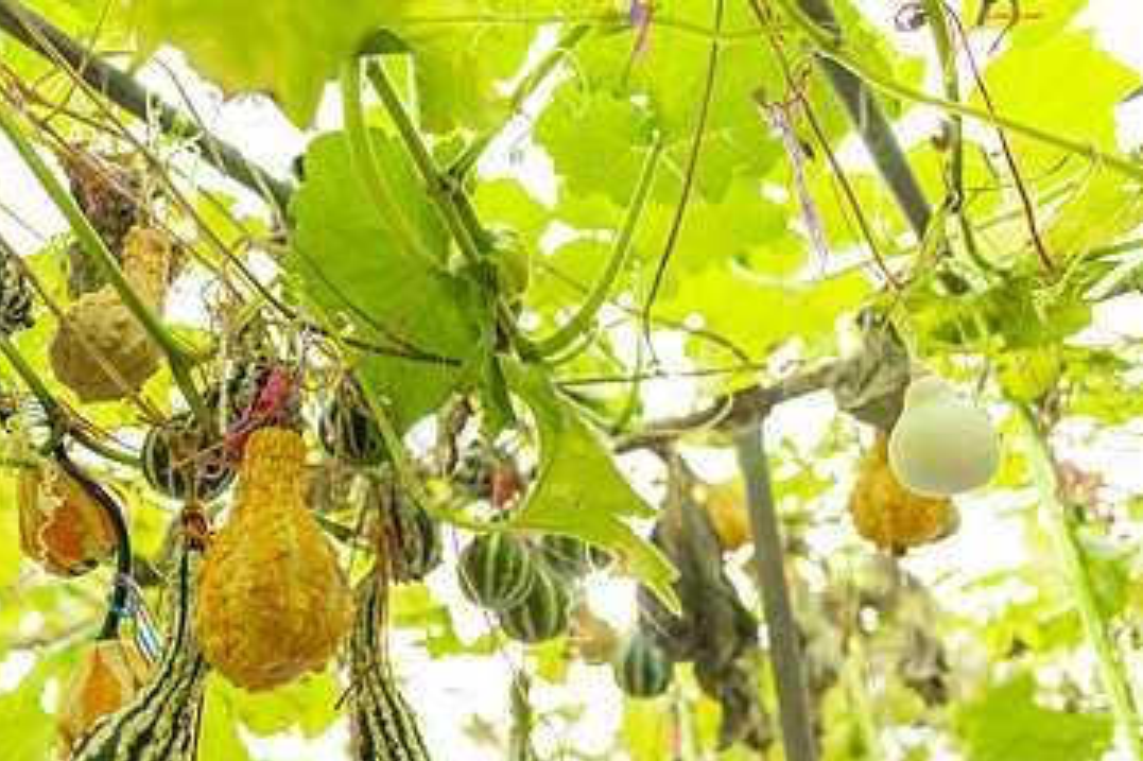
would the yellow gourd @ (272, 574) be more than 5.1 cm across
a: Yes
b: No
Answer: a
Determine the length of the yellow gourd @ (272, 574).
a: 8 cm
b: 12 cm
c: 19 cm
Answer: b
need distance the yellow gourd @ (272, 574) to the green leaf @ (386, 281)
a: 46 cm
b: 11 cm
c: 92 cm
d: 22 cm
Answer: d
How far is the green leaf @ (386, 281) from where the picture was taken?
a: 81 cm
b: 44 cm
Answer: a
